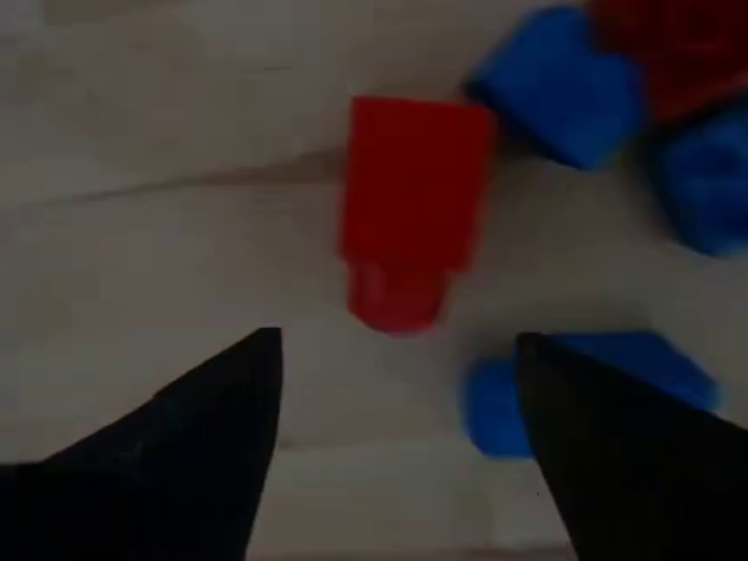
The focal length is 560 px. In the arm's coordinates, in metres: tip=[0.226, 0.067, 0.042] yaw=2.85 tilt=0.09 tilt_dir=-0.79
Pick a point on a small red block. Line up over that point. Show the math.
Small red block: at (410, 201)
Where the gripper would land: (403, 297)
Gap right in the picture ≈ 0.001 m
Gap up in the picture ≈ 0.024 m
Picture right, in the arm's axes = (cos(yaw), sin(yaw)) = (cos(2.85), sin(2.85)) = (-0.958, 0.287)
Picture up, in the arm's axes = (-sin(yaw), cos(yaw)) = (-0.287, -0.958)
Move = gap right × picture right + gap up × picture up = 0.001 × (-0.958, 0.287) + 0.024 × (-0.287, -0.958) = (-0.008, -0.023) m
New position = tip + move = (0.226, 0.067) + (-0.008, -0.023) = (0.218, 0.044) m
Distance to move = √((-0.008)² + (-0.023)²) = 0.024 m
Lined up before the move (within 0.02 m)? 0.024 ≥ 0.02, so no
